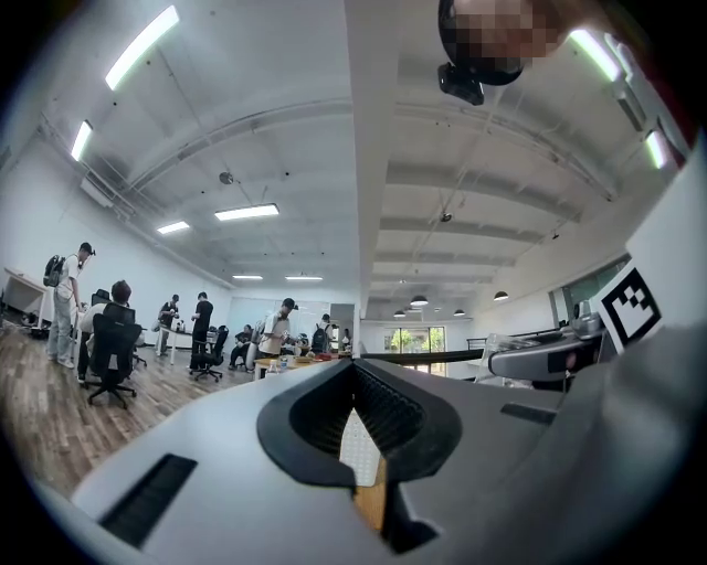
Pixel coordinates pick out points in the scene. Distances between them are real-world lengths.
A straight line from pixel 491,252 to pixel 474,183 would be 3.61 metres long.
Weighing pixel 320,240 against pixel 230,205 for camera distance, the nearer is pixel 230,205.
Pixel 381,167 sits 0.98 metres from the camera.
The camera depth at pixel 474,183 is 2.35 metres.
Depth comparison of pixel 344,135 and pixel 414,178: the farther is pixel 414,178.
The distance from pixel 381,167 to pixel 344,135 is 1.69 metres.
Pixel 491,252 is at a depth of 4.76 metres.
